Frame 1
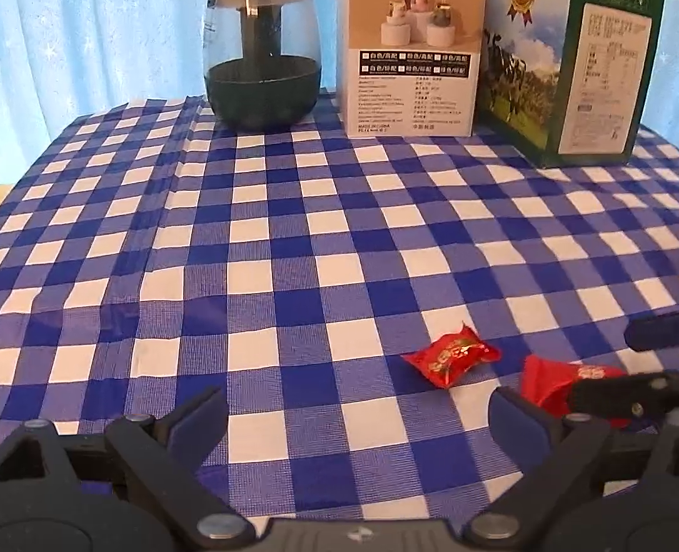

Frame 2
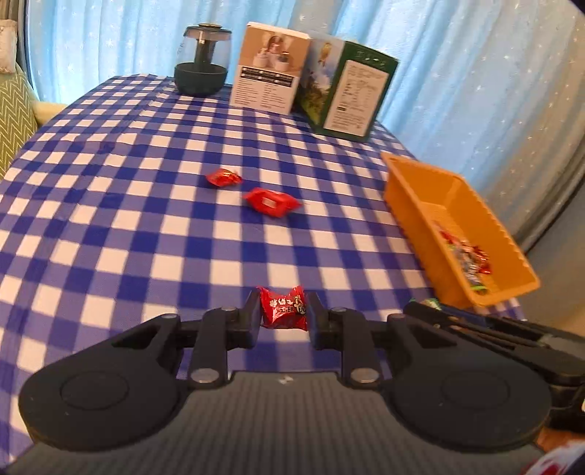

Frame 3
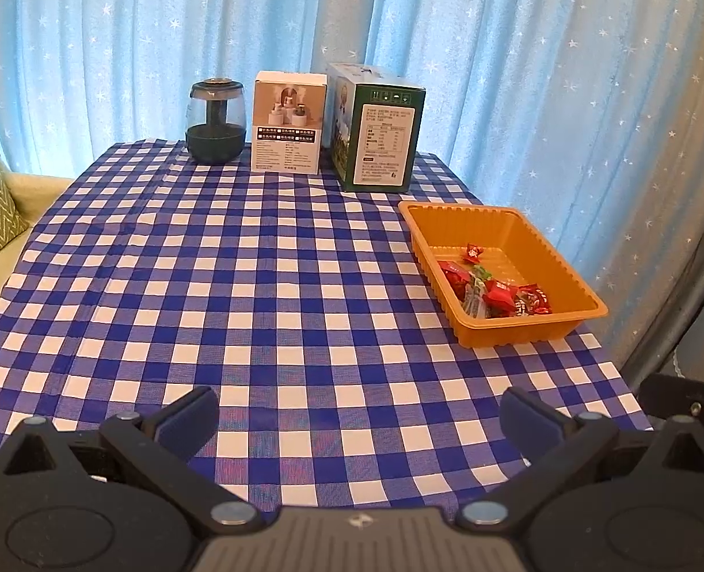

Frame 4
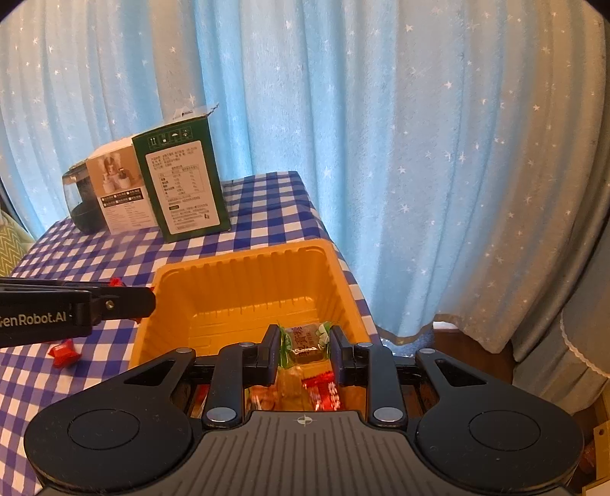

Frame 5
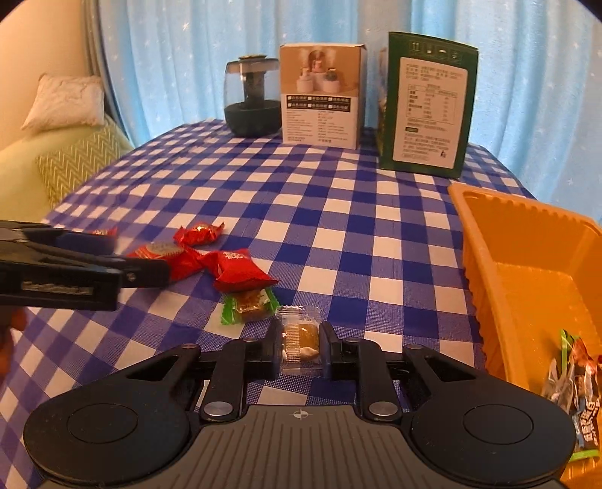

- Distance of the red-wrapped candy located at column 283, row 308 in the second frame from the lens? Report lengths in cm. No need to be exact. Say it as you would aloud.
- Thirteen centimetres.
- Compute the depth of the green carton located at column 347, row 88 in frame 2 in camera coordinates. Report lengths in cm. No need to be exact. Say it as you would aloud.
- Forty-six centimetres.
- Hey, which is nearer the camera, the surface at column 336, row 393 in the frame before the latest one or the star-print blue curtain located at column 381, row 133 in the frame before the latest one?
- The surface at column 336, row 393 in the frame before the latest one.
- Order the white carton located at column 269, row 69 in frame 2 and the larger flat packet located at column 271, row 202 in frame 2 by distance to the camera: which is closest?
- The larger flat packet.
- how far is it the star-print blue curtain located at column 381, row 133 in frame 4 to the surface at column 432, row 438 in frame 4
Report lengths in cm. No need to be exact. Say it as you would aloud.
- Seventy-one centimetres.
